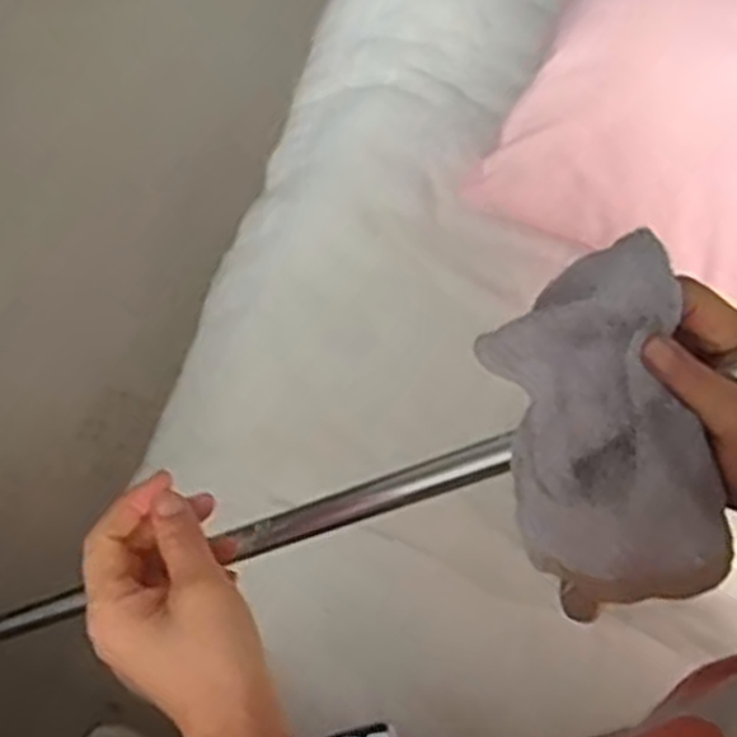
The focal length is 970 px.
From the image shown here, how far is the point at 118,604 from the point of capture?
442 millimetres

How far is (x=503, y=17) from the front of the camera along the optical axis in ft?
3.321

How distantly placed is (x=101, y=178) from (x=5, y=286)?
9.32 inches

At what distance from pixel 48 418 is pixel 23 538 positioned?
178 millimetres

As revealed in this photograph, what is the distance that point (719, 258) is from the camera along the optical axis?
79.8cm

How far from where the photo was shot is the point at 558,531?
0.421 m

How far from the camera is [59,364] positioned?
1.513 meters

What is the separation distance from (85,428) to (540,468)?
1153mm

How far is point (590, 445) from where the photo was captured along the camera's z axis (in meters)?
0.392

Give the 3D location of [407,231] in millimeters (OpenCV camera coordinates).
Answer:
(38, -132, 935)

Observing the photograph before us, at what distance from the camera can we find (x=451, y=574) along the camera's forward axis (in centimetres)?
82.5

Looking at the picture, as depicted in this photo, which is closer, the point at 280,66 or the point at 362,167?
the point at 362,167

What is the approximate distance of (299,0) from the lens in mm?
1595

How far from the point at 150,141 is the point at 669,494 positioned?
4.699 ft

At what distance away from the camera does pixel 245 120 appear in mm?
1618

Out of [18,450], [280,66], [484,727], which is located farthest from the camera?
[280,66]

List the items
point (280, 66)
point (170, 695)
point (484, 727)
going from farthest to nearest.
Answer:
point (280, 66) → point (484, 727) → point (170, 695)

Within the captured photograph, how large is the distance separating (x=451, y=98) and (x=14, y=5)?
1.081 metres

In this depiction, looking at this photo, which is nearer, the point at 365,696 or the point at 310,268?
the point at 365,696

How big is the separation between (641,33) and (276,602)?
534mm

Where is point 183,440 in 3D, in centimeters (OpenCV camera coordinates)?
(-16.7, 6.5, 90.1)

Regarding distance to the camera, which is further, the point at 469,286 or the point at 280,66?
the point at 280,66

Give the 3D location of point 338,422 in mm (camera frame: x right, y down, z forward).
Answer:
(-26, 48, 885)
